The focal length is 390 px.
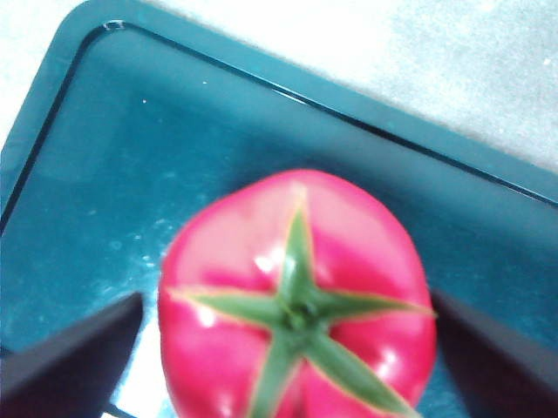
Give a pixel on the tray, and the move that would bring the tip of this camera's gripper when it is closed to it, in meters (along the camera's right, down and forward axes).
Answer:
(131, 173), offset (-0.062, -0.043, 0.034)

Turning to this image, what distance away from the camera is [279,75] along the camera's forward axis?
0.152 meters

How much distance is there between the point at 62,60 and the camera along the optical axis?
6.17 inches

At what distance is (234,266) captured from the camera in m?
0.090

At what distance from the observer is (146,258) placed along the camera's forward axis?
0.155 metres

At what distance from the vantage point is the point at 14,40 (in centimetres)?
16.4

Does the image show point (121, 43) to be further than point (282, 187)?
Yes

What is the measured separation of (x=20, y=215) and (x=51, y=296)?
3.5 cm

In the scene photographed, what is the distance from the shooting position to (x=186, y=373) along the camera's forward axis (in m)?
0.088

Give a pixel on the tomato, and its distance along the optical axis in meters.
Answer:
(296, 305), 0.086 meters

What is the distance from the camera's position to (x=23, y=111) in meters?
0.157

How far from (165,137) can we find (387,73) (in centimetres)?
9.1

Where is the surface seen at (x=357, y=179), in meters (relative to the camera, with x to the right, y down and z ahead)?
(0.027, -0.011, 0.151)

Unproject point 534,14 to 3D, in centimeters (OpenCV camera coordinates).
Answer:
(9.7, -7.6, 15.3)

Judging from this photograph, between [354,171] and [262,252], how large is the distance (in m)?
0.073

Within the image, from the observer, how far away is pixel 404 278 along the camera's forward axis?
9.2 centimetres

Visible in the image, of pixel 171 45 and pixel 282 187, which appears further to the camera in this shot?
pixel 171 45

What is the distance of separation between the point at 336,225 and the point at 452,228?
0.249 feet
